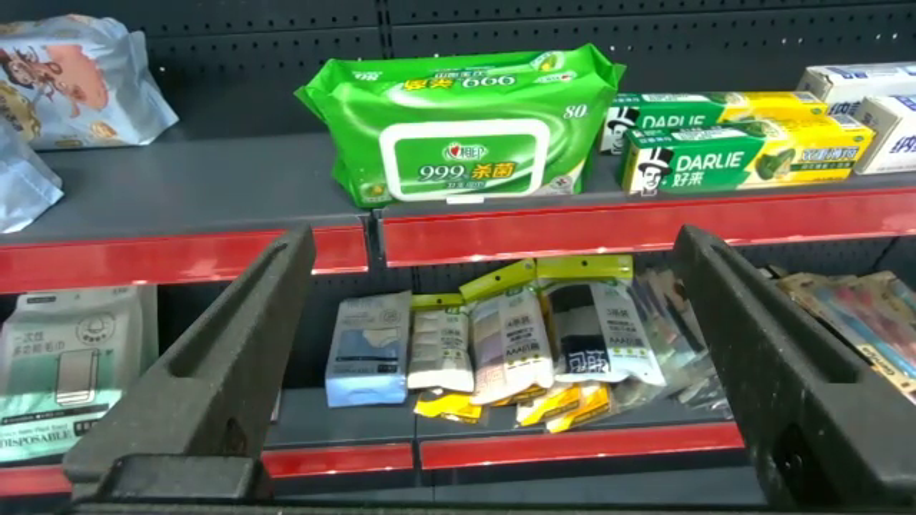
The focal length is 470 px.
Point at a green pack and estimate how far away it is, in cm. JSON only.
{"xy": [465, 128], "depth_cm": 31.2}
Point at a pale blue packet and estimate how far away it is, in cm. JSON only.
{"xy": [367, 359], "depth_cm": 72.2}
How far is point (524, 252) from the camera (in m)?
0.38
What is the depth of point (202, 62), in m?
0.58
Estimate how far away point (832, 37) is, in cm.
59.3
